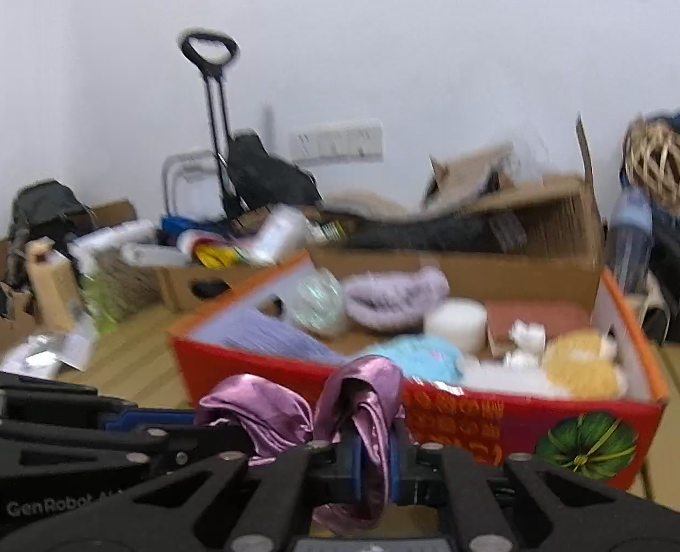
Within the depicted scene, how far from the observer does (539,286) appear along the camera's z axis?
0.361 meters

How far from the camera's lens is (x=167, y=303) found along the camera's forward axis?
54.6cm

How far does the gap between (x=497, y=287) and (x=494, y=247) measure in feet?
0.614

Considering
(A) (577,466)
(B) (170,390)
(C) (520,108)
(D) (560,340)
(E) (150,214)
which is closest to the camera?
(A) (577,466)

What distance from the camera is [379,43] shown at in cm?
87.3

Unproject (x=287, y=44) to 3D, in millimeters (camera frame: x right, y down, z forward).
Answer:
(-151, -630, 966)

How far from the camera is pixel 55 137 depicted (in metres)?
1.444

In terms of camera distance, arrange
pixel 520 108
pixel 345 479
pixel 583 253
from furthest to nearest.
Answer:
pixel 520 108 > pixel 583 253 > pixel 345 479

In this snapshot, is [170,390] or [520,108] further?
[520,108]

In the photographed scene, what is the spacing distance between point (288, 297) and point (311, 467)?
0.330m

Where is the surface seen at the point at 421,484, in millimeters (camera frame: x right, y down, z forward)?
(19, 50, 87)

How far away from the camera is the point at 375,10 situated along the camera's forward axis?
84.6cm

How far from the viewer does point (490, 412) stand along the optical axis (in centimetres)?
18.3

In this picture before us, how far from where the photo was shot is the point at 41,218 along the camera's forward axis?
121.4 centimetres

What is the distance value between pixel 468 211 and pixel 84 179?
5.246 ft

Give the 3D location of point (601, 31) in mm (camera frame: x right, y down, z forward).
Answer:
(552, -576, 642)

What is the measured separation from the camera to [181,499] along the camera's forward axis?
7.1cm

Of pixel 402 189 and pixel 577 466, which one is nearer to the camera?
pixel 577 466

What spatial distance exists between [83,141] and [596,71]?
5.765ft

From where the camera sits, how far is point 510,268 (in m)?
0.371

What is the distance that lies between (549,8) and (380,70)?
43.6 centimetres

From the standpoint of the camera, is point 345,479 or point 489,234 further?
point 489,234

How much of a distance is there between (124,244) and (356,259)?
0.335 meters
